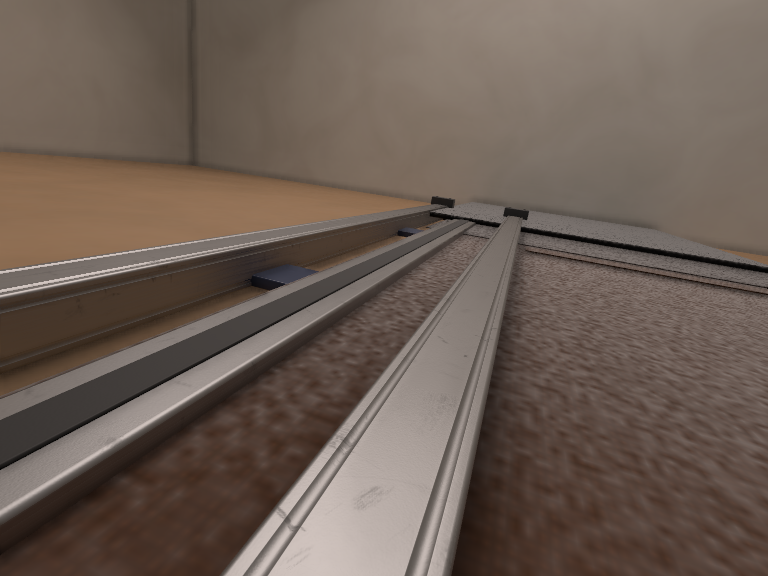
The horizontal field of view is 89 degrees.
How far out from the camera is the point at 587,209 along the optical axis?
1.633m

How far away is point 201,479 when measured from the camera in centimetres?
12.8

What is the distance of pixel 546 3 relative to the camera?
151.8 centimetres

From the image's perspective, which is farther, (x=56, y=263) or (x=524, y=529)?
(x=56, y=263)

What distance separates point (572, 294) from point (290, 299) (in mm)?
323

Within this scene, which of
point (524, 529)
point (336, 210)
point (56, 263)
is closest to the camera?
point (524, 529)

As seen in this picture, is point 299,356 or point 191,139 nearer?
point 299,356

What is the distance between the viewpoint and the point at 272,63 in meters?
1.957

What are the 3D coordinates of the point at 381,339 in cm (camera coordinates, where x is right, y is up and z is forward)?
(-0.2, -3.3, 25.3)

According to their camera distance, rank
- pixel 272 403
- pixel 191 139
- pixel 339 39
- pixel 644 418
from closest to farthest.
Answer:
pixel 272 403
pixel 644 418
pixel 339 39
pixel 191 139

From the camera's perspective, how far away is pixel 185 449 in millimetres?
140

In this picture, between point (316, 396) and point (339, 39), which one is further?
point (339, 39)

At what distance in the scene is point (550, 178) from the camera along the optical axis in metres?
1.653

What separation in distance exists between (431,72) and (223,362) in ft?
6.056

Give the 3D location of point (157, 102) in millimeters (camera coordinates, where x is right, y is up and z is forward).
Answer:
(-1150, 942, 1977)

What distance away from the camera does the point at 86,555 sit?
0.331 ft

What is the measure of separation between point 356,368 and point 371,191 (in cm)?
180.1

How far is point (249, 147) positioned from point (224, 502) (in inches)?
89.03

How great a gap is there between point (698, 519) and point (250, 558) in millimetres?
155

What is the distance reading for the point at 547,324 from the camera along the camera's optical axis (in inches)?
12.80

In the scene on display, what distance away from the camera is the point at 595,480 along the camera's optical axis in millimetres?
153

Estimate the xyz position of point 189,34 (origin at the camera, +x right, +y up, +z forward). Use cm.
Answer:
(-103.1, 134.3, 206.2)

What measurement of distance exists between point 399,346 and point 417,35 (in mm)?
1853
